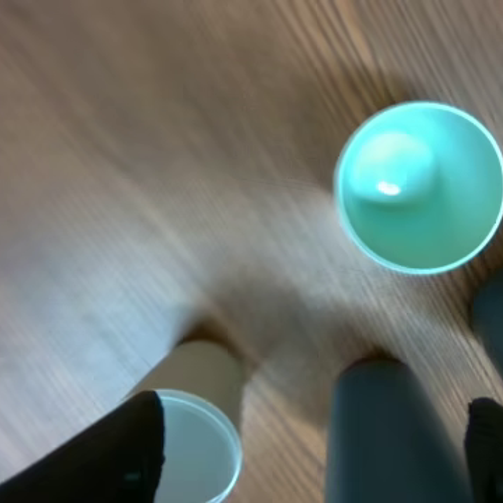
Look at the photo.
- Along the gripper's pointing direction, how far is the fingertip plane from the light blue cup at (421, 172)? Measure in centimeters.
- Roughly 20.3 cm ahead of the tips.
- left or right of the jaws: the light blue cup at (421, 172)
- That's right.
